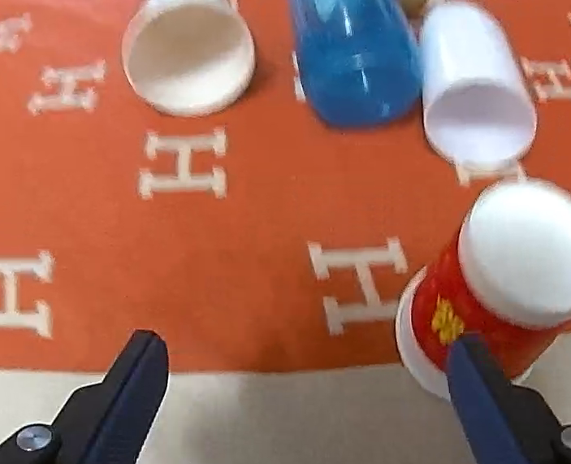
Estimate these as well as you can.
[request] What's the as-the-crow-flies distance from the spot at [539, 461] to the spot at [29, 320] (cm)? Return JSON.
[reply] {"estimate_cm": 22.1}
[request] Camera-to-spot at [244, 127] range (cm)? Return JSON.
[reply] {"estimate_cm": 28.8}
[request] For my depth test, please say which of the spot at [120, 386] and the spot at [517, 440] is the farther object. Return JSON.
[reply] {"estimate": "spot at [120, 386]"}
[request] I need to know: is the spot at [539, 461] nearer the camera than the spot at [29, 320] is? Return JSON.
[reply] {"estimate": true}
